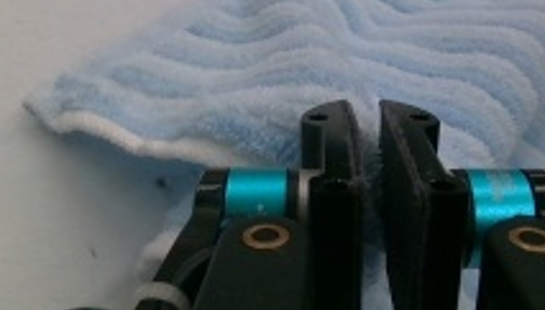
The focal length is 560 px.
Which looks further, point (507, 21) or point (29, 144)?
point (507, 21)

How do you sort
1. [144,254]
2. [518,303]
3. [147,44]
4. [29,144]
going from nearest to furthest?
[518,303] → [144,254] → [29,144] → [147,44]

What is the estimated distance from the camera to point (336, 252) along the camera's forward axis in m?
0.080

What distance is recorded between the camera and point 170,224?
150 mm

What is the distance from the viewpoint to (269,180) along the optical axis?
0.281 feet

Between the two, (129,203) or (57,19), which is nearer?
(129,203)

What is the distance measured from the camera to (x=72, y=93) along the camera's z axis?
168 mm

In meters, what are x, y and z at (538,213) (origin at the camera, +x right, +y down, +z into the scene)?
(0.038, 0.008, 0.077)

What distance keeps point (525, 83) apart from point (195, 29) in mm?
111

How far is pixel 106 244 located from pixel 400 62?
4.18 inches

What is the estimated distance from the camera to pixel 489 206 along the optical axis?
7.8cm

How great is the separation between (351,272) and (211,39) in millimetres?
120

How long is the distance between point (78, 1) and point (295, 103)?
0.117m

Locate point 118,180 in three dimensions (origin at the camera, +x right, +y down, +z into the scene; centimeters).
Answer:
(-4.3, 0.7, 16.1)

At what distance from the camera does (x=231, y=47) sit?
6.98 inches

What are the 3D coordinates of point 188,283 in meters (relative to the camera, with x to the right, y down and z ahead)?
(-0.011, 0.016, 0.072)

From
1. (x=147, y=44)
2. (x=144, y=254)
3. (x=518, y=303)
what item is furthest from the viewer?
(x=147, y=44)

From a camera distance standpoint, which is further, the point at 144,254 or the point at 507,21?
the point at 507,21

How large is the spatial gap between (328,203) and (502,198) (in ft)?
0.083

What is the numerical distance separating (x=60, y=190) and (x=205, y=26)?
7.0 centimetres

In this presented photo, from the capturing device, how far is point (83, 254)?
0.146 meters

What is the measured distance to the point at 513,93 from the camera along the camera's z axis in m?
0.173

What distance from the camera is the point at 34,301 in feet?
0.448
